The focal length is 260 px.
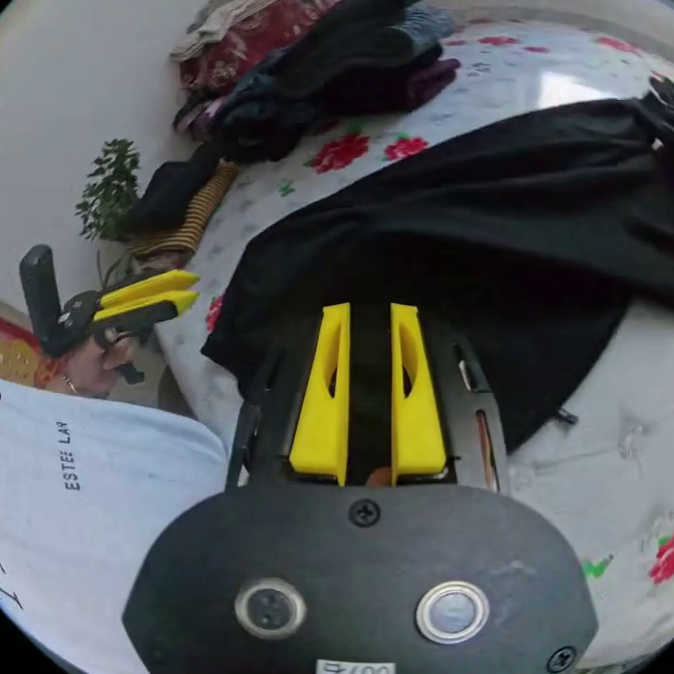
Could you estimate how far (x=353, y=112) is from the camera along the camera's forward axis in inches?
20.05

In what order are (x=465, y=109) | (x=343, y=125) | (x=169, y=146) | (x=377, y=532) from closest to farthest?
(x=377, y=532) < (x=465, y=109) < (x=343, y=125) < (x=169, y=146)

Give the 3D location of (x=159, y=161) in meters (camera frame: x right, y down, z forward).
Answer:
(-0.928, -0.860, 0.947)

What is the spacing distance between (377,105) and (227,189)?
547 millimetres

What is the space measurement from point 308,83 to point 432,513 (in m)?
0.73

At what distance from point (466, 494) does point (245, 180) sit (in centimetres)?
89.1

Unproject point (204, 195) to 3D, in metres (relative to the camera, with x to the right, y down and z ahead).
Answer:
(-0.423, -0.430, 0.674)

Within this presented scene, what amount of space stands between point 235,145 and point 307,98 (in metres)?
0.32

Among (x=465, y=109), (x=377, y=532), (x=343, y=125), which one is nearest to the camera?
(x=377, y=532)

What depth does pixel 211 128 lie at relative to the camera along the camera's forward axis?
639 millimetres

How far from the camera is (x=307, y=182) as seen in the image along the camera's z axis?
514 mm

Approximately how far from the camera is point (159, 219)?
618 millimetres

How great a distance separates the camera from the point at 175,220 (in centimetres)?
63.9

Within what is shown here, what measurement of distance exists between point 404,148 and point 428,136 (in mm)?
56

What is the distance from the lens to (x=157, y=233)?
0.66 meters

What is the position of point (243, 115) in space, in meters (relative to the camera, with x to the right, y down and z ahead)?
(-0.282, -0.616, 0.539)

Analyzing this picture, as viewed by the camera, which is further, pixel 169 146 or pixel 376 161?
pixel 169 146

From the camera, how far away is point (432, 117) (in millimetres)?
400

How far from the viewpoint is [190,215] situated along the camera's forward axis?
66.0 cm

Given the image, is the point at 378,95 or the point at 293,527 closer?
the point at 293,527

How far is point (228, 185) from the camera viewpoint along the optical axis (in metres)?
0.73

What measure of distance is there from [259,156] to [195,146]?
2.500ft

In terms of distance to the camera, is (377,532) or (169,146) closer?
(377,532)
